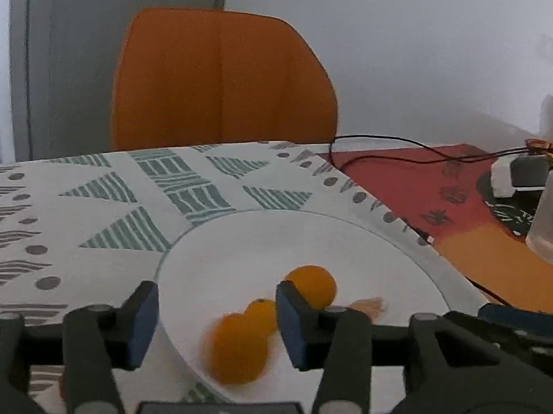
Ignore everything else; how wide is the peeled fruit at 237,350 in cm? 3.4
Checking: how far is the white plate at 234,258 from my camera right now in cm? 31.5
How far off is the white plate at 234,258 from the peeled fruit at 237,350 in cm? 12.0
